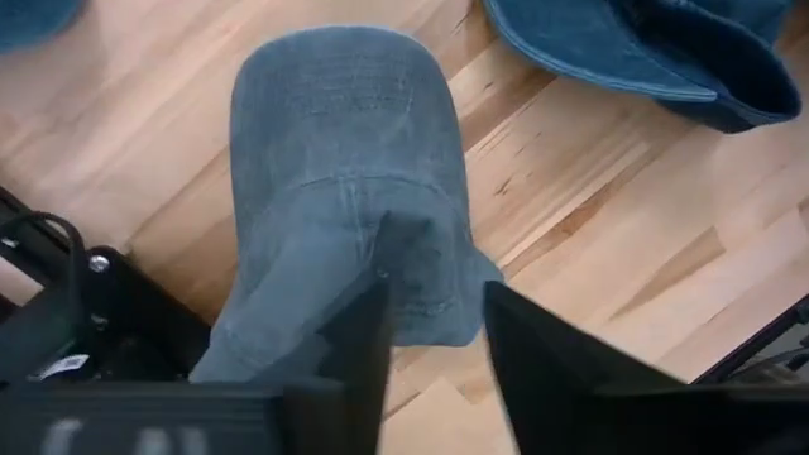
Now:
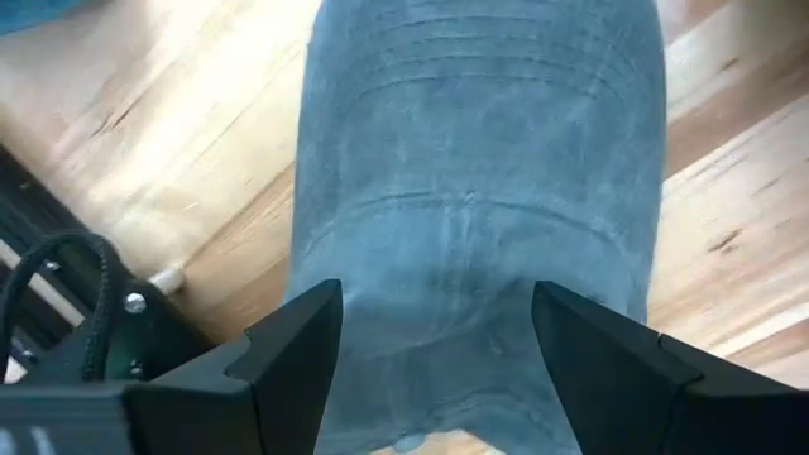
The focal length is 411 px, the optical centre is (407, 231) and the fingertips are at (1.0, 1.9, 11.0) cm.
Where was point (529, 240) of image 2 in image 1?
[389, 194]
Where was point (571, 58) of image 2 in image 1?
[393, 94]
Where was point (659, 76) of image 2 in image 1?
[446, 97]
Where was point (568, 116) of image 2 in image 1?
[398, 124]
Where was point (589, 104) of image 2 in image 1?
[408, 116]
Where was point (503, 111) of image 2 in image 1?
[362, 126]
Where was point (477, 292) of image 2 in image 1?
[370, 225]
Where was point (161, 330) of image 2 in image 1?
[124, 285]
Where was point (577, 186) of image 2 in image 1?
[410, 162]
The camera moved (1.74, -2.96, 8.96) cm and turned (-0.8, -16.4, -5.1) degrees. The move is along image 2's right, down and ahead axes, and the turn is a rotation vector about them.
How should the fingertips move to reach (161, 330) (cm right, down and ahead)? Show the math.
In image 1: (124, 285)
Lens distortion: small
Corrected for the turn = (124, 285) rotated by (0.8, 16.4, 5.1) degrees = (270, 255)
Disparity in x = 270 - 161 = 109 px
Pixels from centre = 270 - 407 = -137 px
Depth = (focal length * move right - pixels from centre * move ahead) / disparity = (411 * 1.74 - (-137) * 8.96) / 109 = (715.14 - (-1227.52)) / 109 = 1942.66 / 109 = 17.8 cm
Right of the camera = (x - centre x) * depth / focal length = (161 - 407) * 17.8 / 411 = -10.7 cm
Down from the camera = (y - centre y) * depth / focal length = (330 - 231) * 17.8 / 411 = 4.3 cm
Offset = (right, down, depth) - fingertips = (-10.7, 4.3, 17.8) - (1.0, 1.9, 11.0) = (-11.7, 2.4, 6.8) cm
Would closing now pinch that exact spot? no
